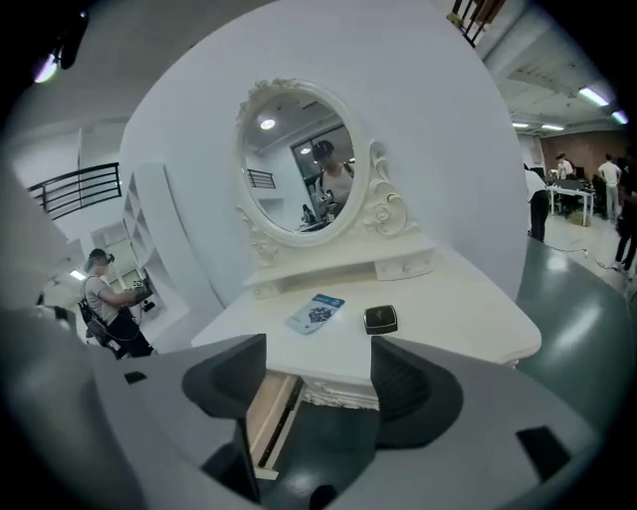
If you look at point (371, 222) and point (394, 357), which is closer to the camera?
point (394, 357)

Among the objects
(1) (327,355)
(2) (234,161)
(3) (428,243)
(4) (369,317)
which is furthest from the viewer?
(2) (234,161)

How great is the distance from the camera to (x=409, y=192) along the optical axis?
415 mm

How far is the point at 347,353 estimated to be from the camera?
0.26 metres

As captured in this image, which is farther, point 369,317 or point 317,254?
point 317,254

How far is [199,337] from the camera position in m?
0.48

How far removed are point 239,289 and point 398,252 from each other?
947mm

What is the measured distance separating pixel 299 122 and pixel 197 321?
4.374 feet

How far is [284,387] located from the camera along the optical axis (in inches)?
10.96

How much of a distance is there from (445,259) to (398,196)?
25.7 centimetres

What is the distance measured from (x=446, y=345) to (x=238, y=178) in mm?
867

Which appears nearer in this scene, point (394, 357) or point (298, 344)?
point (394, 357)

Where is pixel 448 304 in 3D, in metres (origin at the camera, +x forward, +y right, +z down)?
(0.261, 0.292, 0.094)

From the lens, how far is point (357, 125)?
376mm

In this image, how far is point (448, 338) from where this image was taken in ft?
0.65

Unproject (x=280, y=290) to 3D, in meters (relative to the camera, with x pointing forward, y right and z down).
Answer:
(0.611, -0.150, 0.120)

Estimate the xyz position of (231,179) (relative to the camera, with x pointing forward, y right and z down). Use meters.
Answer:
(0.622, -0.412, -0.399)

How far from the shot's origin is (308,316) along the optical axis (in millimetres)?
410

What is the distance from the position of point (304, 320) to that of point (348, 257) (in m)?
0.24

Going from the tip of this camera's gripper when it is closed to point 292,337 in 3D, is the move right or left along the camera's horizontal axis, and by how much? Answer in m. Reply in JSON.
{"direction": "left", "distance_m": 0.053}

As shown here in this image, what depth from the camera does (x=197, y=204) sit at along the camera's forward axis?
0.78 metres

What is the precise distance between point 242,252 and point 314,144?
637mm

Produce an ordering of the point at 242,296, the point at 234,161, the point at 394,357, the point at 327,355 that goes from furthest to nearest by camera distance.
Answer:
the point at 242,296, the point at 234,161, the point at 327,355, the point at 394,357

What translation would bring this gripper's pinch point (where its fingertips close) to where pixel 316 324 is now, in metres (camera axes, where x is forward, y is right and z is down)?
(0.263, 0.007, 0.108)

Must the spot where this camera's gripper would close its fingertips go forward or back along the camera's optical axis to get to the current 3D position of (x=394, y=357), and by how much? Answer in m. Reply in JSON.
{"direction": "back", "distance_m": 0.045}

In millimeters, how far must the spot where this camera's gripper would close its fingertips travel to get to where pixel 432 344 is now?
252

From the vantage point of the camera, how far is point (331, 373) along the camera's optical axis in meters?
0.23
